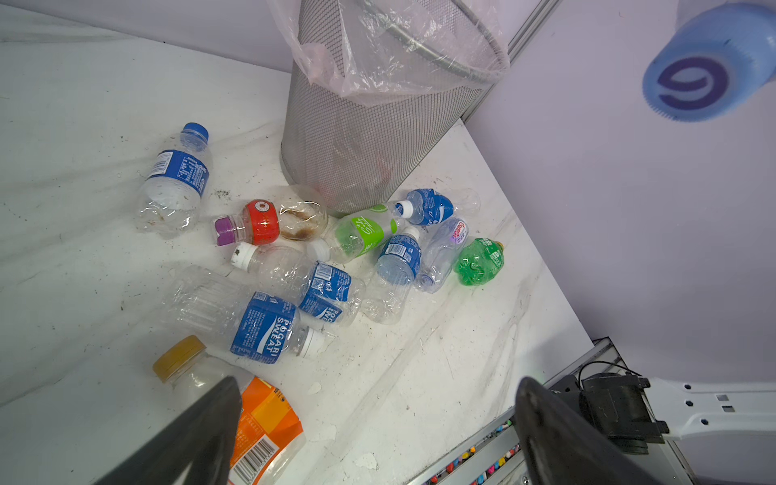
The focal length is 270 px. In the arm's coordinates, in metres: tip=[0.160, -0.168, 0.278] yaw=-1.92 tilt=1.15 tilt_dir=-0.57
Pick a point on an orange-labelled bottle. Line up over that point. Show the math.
Orange-labelled bottle: pixel (265, 423)
Going straight down, the gripper lands at: (270, 432)
Error right in the image ≈ -0.006 m
Error up in the image ≈ 0.007 m
Image right, in the arm's axes = (cos(yaw), sin(yaw)) = (cos(-1.92), sin(-1.92)) = (-0.342, -0.940)
Image up, in the arm's axes = (-sin(yaw), cos(yaw)) = (0.940, -0.342)
Move = error right × image right + error up × image up = -0.006 × (-0.342, -0.940) + 0.007 × (0.940, -0.342) = (0.009, 0.003) m
Goal = tip + move = (0.160, -0.168) + (0.009, 0.003) = (0.169, -0.165) m
Length of the move = √(0.009² + 0.003²) = 0.009 m
Lined up already (within 0.02 m)? 0.009 < 0.02, so yes
